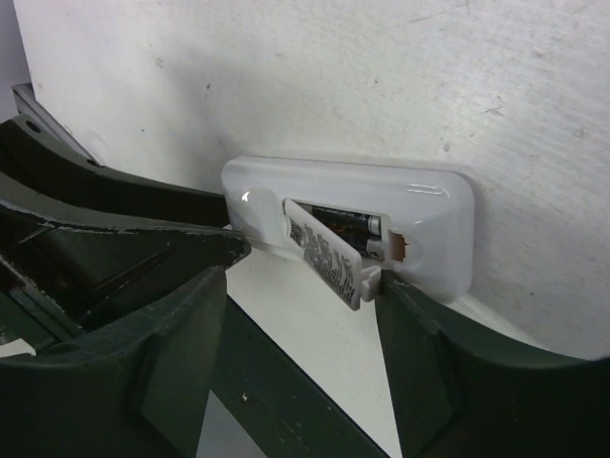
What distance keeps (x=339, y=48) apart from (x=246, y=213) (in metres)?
0.09

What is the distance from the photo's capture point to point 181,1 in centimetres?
21.5

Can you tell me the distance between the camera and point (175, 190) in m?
0.22

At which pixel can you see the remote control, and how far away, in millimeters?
[391, 193], 142 millimeters

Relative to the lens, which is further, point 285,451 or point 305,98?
point 285,451

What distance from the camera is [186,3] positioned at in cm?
21.2

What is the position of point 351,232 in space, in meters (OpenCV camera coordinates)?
(0.018, 0.001, 0.154)

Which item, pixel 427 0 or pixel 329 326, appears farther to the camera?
pixel 329 326

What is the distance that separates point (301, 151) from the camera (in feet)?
0.62

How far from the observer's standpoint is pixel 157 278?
0.603 ft

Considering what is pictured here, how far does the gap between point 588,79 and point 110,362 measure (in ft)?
0.43

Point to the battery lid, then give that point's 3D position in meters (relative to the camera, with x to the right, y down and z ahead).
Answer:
(325, 254), at (0.007, 0.009, 0.147)

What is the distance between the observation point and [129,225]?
0.560 ft

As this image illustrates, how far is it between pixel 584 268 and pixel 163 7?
244mm

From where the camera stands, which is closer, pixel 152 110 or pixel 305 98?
pixel 305 98

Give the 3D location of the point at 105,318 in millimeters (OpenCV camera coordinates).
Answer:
(-91, 41, 180)

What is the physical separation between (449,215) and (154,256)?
0.13m

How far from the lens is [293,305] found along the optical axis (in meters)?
0.24

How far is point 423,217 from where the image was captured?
0.440 feet
